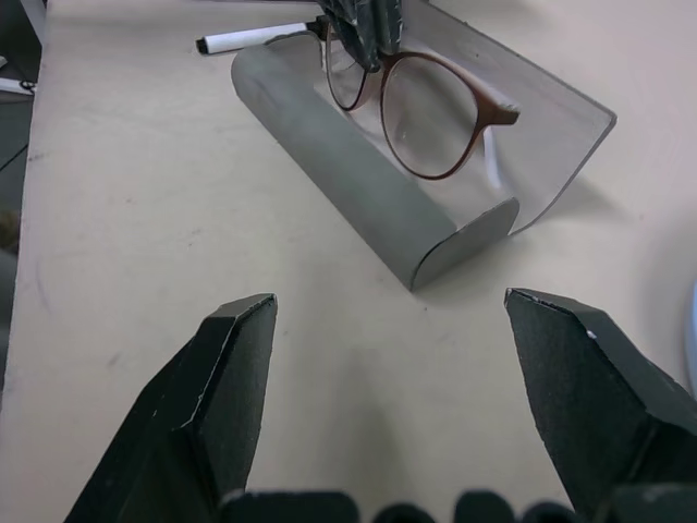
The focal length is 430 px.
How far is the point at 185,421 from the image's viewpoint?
60 millimetres

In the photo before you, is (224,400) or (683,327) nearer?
(224,400)

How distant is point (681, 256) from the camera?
7.12 inches

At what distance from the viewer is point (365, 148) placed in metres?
0.16

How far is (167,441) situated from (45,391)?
0.298 feet

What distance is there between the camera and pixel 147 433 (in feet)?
0.19

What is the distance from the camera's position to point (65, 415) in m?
0.12

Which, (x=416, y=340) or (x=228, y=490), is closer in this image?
(x=228, y=490)

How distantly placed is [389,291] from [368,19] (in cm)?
11.0

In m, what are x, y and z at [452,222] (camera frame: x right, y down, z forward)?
(0.036, -0.013, 0.140)

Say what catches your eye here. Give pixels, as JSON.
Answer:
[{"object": "glasses", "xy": [425, 121]}]

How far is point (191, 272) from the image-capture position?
156 mm

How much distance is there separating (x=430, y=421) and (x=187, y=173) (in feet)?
0.46

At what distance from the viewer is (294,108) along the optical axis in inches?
6.86

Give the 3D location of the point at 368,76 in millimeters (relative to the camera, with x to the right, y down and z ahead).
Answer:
(12, -85, 196)

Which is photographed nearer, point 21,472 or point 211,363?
point 211,363

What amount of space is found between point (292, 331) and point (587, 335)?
93 millimetres

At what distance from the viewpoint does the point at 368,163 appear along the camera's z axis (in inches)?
6.17
